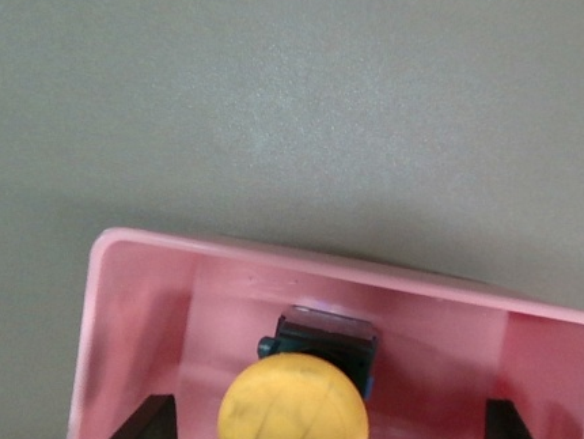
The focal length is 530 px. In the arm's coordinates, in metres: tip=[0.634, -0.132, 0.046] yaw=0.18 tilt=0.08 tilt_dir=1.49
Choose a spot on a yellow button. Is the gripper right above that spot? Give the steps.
Yellow button: pixel (292, 415)
Spot straight below the gripper: (335, 412)
Offset right in the image ≈ -0.009 m
Offset up in the image ≈ 0.013 m
Image right, in the arm's axes = (cos(yaw), sin(yaw)) = (cos(0.18), sin(0.18)) = (0.984, 0.179)
Image up, in the arm's axes = (-sin(yaw), cos(yaw)) = (-0.179, 0.984)
Move = offset right × image right + offset up × image up = -0.009 × (0.984, 0.179) + 0.013 × (-0.179, 0.984) = (-0.011, 0.011) m
New position = tip + move = (0.634, -0.132) + (-0.011, 0.011) = (0.623, -0.121) m
Length of the move = √((-0.011)² + 0.011²) = 0.016 m
Lined up (within 0.02 m)? 0.016 < 0.02, so yes
